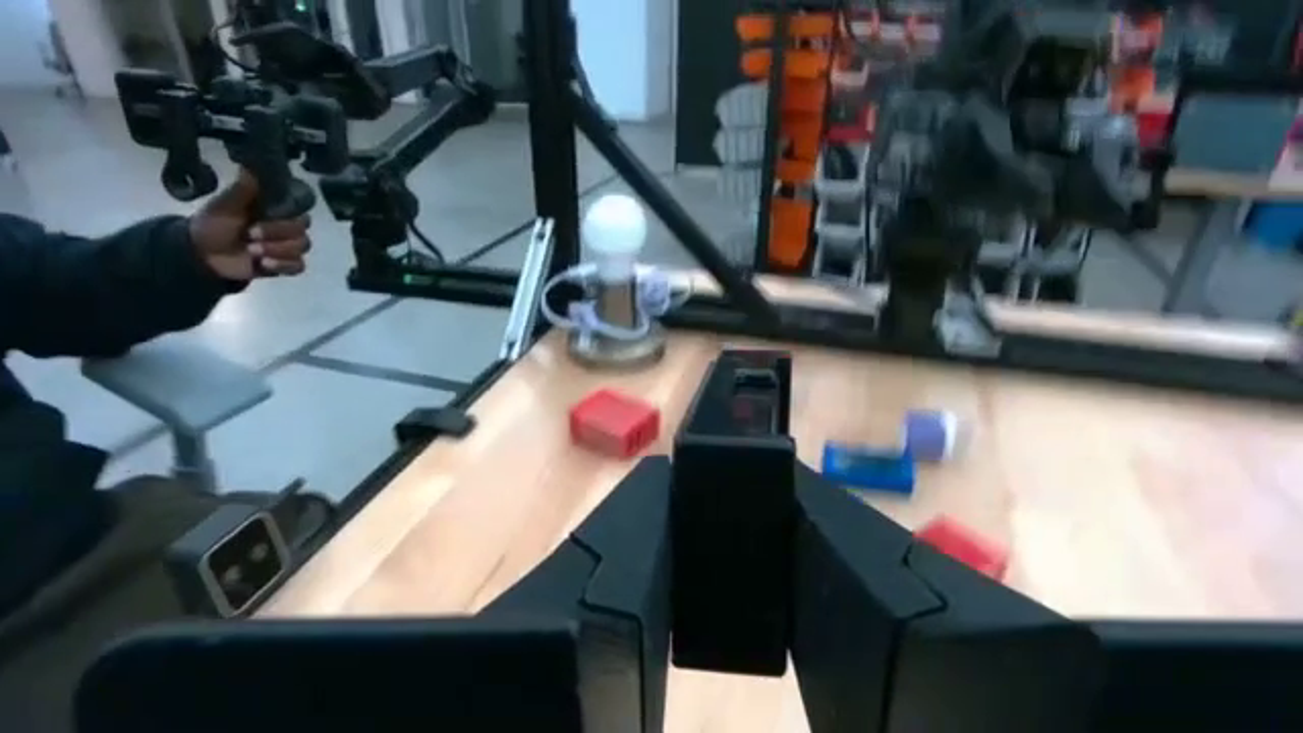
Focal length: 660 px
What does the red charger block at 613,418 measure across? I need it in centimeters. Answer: around 6.5 centimeters
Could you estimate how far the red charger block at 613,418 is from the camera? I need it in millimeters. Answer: around 495 millimeters
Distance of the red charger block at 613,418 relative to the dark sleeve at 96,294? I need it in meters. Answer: around 0.502 meters
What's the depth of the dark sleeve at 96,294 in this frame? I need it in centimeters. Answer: around 59.8 centimeters
